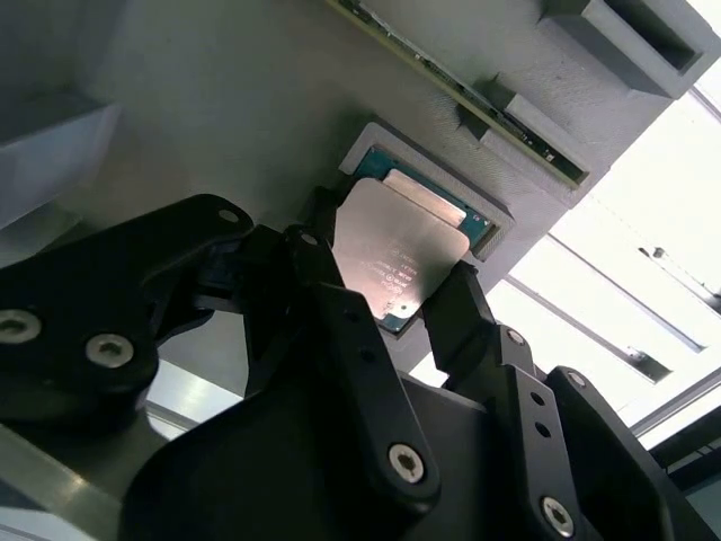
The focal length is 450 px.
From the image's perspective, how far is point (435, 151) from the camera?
0.469ft

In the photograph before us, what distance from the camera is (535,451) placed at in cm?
7.6

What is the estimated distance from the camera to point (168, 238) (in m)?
0.090

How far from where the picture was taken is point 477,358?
0.384ft

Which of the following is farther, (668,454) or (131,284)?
(668,454)

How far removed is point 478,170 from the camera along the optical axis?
14.5 cm

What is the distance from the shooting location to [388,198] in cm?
13.5

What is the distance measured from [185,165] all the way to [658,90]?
5.51 inches

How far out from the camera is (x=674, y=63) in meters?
0.111

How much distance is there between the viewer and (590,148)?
0.463 ft

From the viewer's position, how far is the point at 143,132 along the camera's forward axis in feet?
0.467

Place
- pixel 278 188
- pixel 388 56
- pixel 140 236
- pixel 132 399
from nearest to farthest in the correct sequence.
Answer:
pixel 132 399 < pixel 140 236 < pixel 388 56 < pixel 278 188

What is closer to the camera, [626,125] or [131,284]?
[131,284]

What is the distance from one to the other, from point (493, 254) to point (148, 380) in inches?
5.01

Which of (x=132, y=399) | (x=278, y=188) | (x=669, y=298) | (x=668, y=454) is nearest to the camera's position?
(x=132, y=399)

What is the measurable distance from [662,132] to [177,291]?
0.158 metres

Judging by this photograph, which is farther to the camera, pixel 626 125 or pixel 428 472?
pixel 626 125

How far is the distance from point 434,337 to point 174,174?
4.00 inches

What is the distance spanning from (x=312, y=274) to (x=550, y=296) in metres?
0.120

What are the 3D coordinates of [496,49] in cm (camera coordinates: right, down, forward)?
(4.0, -6.4, 12.8)

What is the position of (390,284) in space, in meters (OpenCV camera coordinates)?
(0.010, 0.005, 0.147)

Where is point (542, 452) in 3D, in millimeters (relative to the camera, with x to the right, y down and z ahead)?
(32, 32, 77)

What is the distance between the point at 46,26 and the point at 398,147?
0.108m
